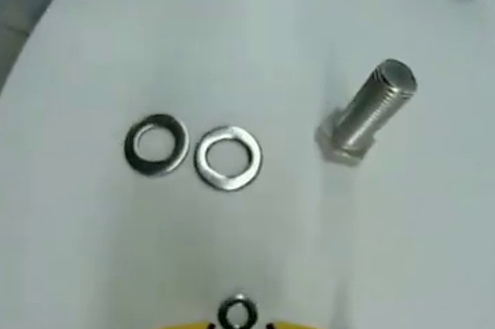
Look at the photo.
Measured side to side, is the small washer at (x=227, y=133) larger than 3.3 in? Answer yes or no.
no
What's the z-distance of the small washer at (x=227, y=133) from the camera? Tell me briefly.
The estimated depth of the small washer at (x=227, y=133) from the camera is 15.1 cm.
